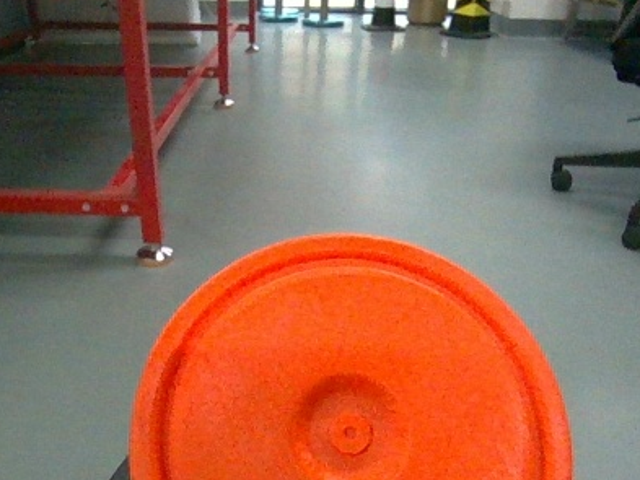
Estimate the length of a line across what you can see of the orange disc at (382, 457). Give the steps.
Actual span ~ 4.5 cm
Edges: (131, 457), (570, 457)
Span in pixels = 570 - 131 = 439 px
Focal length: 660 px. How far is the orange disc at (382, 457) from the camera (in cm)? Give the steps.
Distance from the camera = focal length * actual span / span in pixels = 660 * 4.5 / 439 = 6.8 cm
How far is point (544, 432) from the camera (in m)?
0.066
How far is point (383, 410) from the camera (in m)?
0.067
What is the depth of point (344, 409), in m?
0.068
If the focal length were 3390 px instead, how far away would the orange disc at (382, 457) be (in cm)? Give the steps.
Distance from the camera = focal length * actual span / span in pixels = 3390 * 4.5 / 439 = 34.7 cm
